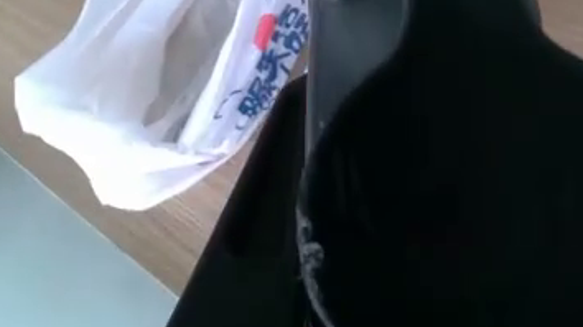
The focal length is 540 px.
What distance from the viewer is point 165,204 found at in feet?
1.570

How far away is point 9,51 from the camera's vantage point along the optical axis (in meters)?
0.619

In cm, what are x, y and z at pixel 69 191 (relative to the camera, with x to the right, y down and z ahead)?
(-20.2, 2.4, 52.5)

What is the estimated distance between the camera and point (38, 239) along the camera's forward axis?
157.1 cm

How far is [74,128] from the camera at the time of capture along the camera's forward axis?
424 millimetres

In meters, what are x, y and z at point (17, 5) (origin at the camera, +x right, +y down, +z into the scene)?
(-0.310, -0.182, 0.636)

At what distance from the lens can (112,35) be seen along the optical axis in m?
0.493

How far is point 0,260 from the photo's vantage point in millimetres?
1616

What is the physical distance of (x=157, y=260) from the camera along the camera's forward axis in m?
0.466

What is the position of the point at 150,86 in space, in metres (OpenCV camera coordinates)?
(-0.124, -0.070, 0.493)

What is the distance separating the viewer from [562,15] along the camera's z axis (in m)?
0.326

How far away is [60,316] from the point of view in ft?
4.847
